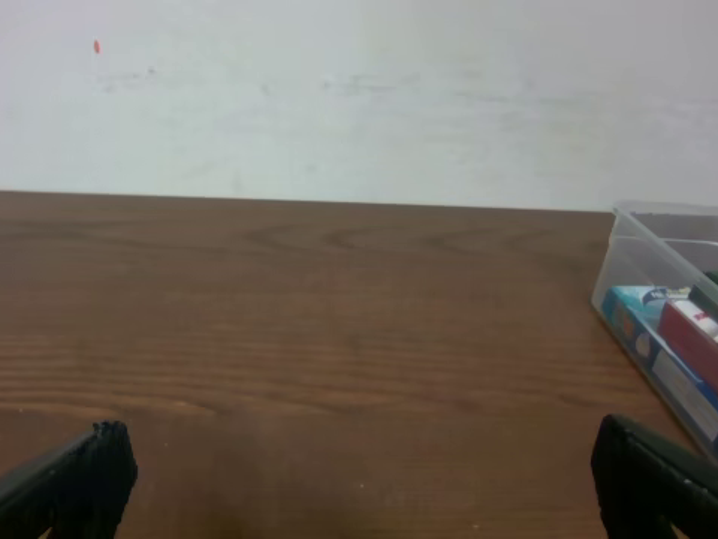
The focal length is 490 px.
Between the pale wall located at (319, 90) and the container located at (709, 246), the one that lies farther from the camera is the pale wall.
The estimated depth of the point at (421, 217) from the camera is 606 millimetres.
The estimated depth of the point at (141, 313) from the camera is 400 millimetres.
